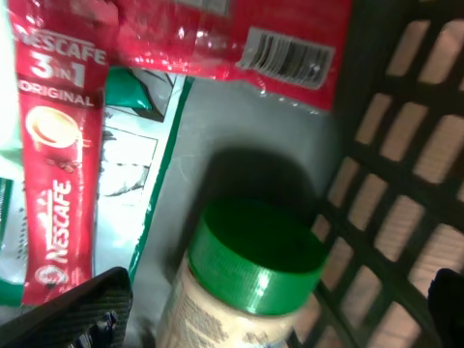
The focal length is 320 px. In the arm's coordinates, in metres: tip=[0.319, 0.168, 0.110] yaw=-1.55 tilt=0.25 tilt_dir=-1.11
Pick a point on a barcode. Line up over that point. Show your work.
Barcode: pixel (285, 57)
Spot straight below the gripper: (237, 171)
Offset right in the picture ~ 0.022 m
Offset up in the picture ~ 0.066 m
Picture right, in the arm's axes = (cos(yaw), sin(yaw)) = (cos(-1.55), sin(-1.55)) = (0.021, -1.000)
Picture up, in the arm's axes = (-sin(yaw), cos(yaw)) = (1.000, 0.021)
Move = offset right * picture right + offset up * picture up = 0.022 * (0.021, -1.000) + 0.066 * (1.000, 0.021) = (0.066, -0.021) m
Target = tip + move = (0.319, 0.168) + (0.066, -0.021) = (0.385, 0.147) m
Length of the move = sqrt(0.066**2 + (-0.021)**2) = 0.069 m
Already lined up (within 0.02 m)? 0.069 >= 0.02, so no
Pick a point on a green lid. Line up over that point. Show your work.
Green lid: pixel (257, 254)
Spot straight below the gripper: (237, 171)
Offset right in the picture ~ 0.003 m
Offset up in the picture ~ -0.023 m
Picture right, in the arm's axes = (cos(yaw), sin(yaw)) = (cos(-1.55), sin(-1.55)) = (0.021, -1.000)
Picture up, in the arm's axes = (-sin(yaw), cos(yaw)) = (1.000, 0.021)
Move = offset right * picture right + offset up * picture up = 0.003 * (0.021, -1.000) + (-0.023) * (1.000, 0.021) = (-0.023, -0.003) m
Target = tip + move = (0.319, 0.168) + (-0.023, -0.003) = (0.296, 0.165) m
Length of the move = sqrt((-0.023)**2 + (-0.003)**2) = 0.023 m
Already lined up (within 0.02 m)? 0.023 >= 0.02, so no
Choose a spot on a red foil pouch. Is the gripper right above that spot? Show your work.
Red foil pouch: pixel (64, 29)
Spot straight below the gripper: (237, 171)
Offset right in the picture ~ -0.068 m
Offset up in the picture ~ 0.075 m
Picture right, in the arm's axes = (cos(yaw), sin(yaw)) = (cos(-1.55), sin(-1.55)) = (0.021, -1.000)
Picture up, in the arm's axes = (-sin(yaw), cos(yaw)) = (1.000, 0.021)
Move = offset right * picture right + offset up * picture up = -0.068 * (0.021, -1.000) + 0.075 * (1.000, 0.021) = (0.074, 0.070) m
Target = tip + move = (0.319, 0.168) + (0.074, 0.070) = (0.393, 0.238) m
Length of the move = sqrt(0.074**2 + 0.070**2) = 0.102 m
Lined up (within 0.02 m)? 0.102 >= 0.02, so no
